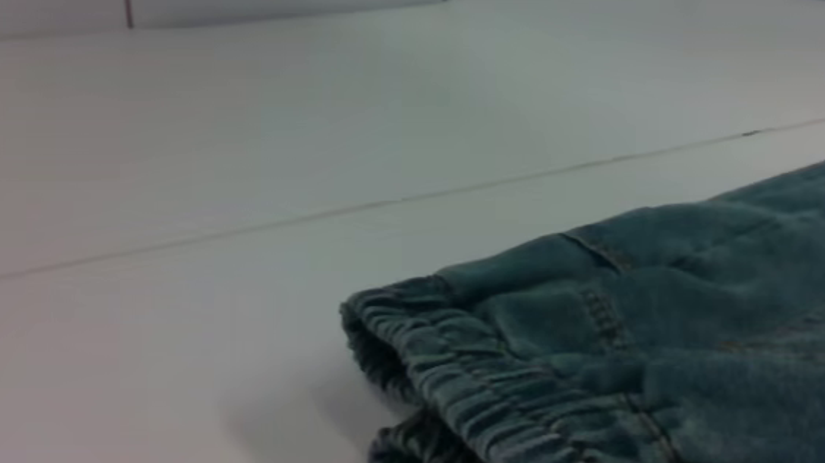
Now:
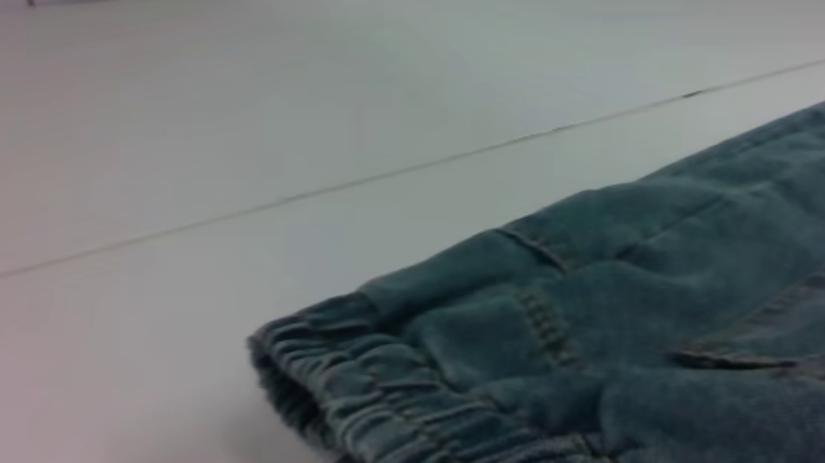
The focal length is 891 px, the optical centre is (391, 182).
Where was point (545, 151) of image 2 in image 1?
[607, 176]
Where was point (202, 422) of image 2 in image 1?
[295, 381]
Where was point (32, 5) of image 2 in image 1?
[133, 27]
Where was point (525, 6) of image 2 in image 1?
[594, 46]
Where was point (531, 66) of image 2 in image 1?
[597, 101]
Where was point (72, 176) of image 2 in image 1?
[175, 176]
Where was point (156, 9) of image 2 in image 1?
[245, 35]
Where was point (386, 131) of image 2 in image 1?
[458, 151]
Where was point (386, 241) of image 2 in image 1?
[456, 245]
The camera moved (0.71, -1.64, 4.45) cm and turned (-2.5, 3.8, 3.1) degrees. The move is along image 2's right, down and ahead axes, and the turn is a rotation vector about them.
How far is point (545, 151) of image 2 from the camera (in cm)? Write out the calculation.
Match in image 1: (607, 176)
Lens distortion: small
Corrected for the turn = (607, 176) rotated by (2.5, -3.8, -3.1) degrees = (544, 127)
Disparity in y = 127 - 151 = -24 px
Pixels from centre = 127 - 182 = -55 px
Depth = (focal length · move down - pixels from centre · move ahead) / disparity = (891 · (-1.64) - (-55) · 4.45) / (-24) = (-1461.24 - (-244.75)) / (-24) = -1216.49 / (-24) = 50.7 cm
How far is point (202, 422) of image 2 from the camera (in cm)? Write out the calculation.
Match in image 1: (295, 381)
Lens distortion: small
Corrected for the turn = (295, 381) rotated by (2.5, -3.8, -3.1) degrees = (246, 349)
Disparity in y = 349 - 422 = -73 px
Pixels from centre = 349 - 182 = 167 px
Depth = (focal length · move down - pixels from centre · move ahead) / disparity = (891 · (-1.64) - 167 · 4.45) / (-73) = (-1461.24 - 743.15) / (-73) = -2204.39 / (-73) = 30.2 cm
